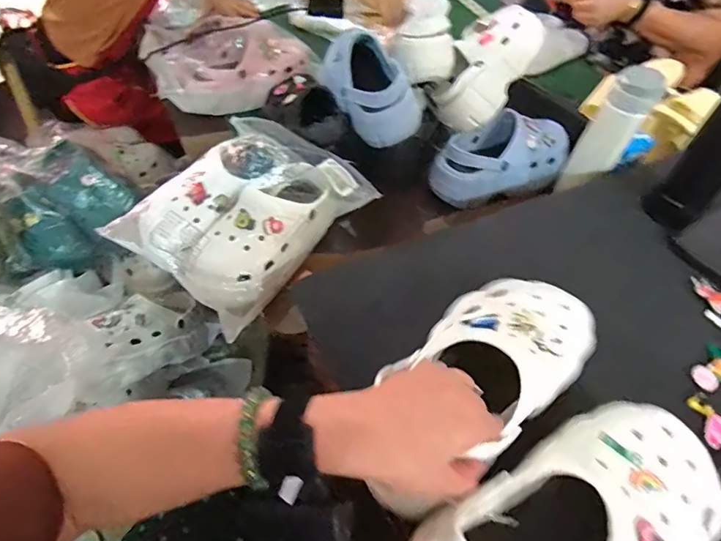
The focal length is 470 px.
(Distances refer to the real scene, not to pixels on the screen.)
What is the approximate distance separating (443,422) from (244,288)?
13.96 inches

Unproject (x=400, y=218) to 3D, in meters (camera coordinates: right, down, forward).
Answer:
(0.070, -0.094, 0.858)

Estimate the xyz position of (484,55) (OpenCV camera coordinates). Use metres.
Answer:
(0.201, -0.350, 0.777)

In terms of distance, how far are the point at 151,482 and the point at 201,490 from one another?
0.034m

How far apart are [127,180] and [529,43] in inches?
29.37

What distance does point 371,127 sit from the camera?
70.7cm

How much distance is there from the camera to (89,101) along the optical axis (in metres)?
1.063

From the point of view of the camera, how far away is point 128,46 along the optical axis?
103.9 centimetres

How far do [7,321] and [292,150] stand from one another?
43.8cm

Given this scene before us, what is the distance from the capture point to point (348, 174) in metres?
0.686

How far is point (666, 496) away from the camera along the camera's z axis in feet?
1.170

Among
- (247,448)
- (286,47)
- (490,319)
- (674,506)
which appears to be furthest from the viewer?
(286,47)

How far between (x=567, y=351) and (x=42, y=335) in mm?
610

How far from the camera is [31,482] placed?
26.6 cm

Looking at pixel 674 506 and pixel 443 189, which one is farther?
pixel 443 189

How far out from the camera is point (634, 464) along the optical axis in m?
0.360

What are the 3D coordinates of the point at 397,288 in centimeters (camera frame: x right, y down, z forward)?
(4.7, 2.3, 61.1)

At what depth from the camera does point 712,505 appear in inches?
14.58

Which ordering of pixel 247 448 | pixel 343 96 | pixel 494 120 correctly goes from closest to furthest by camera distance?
pixel 247 448, pixel 343 96, pixel 494 120

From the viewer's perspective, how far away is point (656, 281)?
0.582m

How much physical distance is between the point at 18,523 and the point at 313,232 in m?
0.468

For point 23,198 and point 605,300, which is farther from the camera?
point 23,198

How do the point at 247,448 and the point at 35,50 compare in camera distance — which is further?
the point at 35,50
